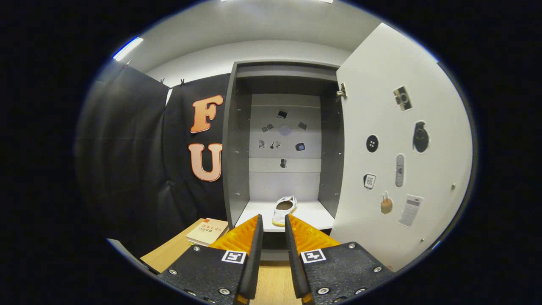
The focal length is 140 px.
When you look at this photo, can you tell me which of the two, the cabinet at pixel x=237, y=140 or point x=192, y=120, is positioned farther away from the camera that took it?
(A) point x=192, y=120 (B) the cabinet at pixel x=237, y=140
A
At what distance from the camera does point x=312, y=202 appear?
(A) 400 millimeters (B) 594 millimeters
B
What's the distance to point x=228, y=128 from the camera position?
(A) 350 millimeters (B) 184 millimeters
A
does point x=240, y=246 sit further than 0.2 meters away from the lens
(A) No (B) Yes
A
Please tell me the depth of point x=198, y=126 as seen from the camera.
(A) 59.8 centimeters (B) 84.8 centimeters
B
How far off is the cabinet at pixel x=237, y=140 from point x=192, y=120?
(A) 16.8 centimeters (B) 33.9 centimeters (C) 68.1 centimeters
C
